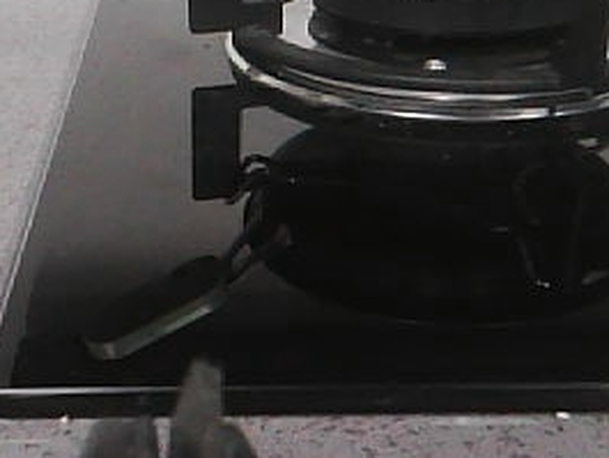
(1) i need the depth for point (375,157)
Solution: The camera is 35.9 cm from point (375,157).
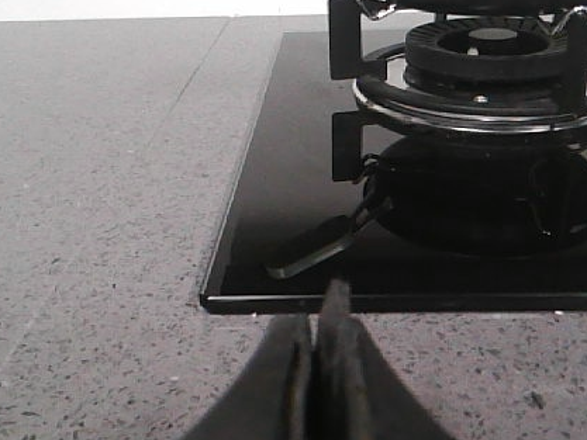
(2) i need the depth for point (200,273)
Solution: The camera is 27.3 cm from point (200,273).
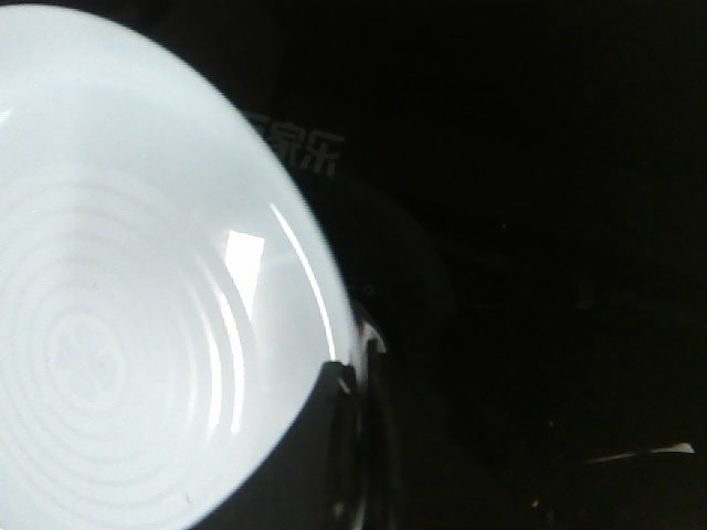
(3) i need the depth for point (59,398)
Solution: The camera is 14.7 cm from point (59,398).
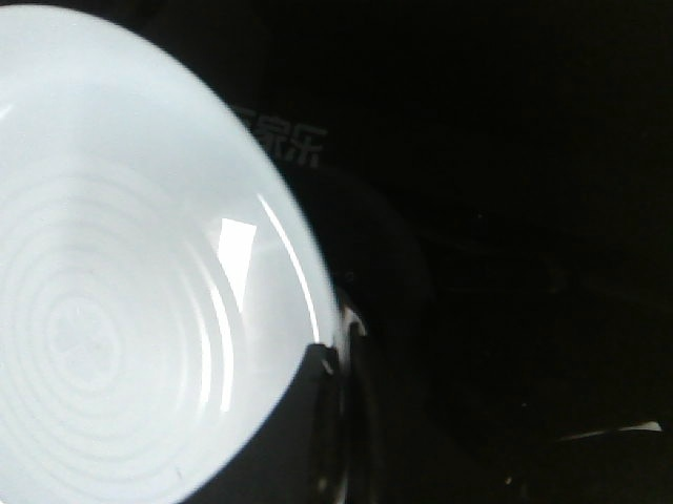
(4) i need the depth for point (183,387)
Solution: The camera is 13.5 cm from point (183,387).
